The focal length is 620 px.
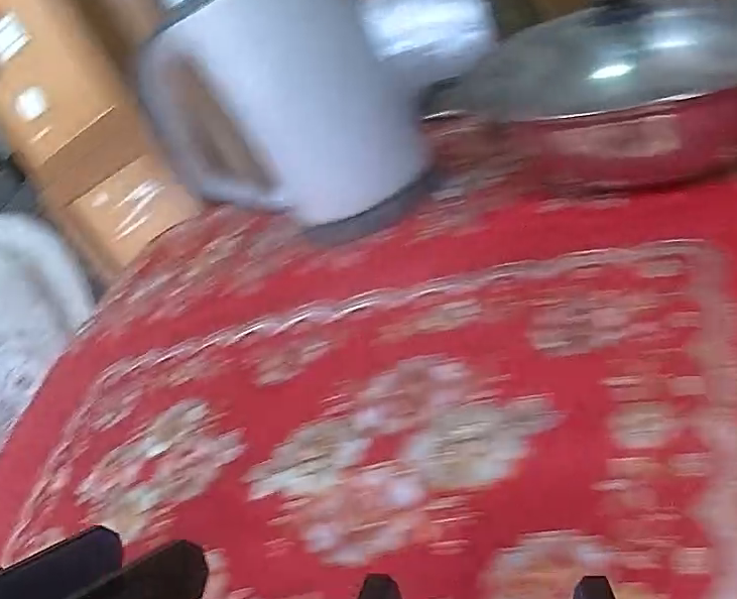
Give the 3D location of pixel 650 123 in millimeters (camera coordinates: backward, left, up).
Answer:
(-325, -155, 108)

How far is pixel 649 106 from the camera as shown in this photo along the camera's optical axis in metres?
0.305

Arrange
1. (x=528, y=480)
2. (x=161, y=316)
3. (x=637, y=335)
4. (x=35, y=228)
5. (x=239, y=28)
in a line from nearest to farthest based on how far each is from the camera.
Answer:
(x=528, y=480) → (x=637, y=335) → (x=239, y=28) → (x=161, y=316) → (x=35, y=228)

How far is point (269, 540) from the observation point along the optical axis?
0.307m

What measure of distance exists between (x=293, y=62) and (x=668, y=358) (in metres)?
0.339

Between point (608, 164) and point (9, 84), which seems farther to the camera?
point (9, 84)

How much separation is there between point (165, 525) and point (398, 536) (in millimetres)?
175

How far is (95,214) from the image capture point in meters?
1.340

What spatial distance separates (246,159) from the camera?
1.718 feet

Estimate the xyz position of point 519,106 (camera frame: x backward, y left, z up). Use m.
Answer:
(-0.472, -0.113, 0.158)

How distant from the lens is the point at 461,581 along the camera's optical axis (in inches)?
9.23

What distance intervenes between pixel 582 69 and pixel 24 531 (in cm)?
61.0

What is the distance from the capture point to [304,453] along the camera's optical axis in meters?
0.346

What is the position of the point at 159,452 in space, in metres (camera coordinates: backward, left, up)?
(-0.429, 0.155, -0.104)

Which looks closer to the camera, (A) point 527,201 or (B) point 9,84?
(A) point 527,201

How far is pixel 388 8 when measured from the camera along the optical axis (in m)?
0.964

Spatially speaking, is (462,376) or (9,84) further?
(9,84)

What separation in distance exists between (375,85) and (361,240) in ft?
0.423

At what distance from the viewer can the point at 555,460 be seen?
258 mm

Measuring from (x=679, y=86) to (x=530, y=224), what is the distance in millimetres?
181

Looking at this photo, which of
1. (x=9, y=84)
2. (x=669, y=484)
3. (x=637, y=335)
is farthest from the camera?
(x=9, y=84)

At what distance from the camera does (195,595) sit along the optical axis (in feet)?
0.504

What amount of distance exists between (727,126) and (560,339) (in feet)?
0.560
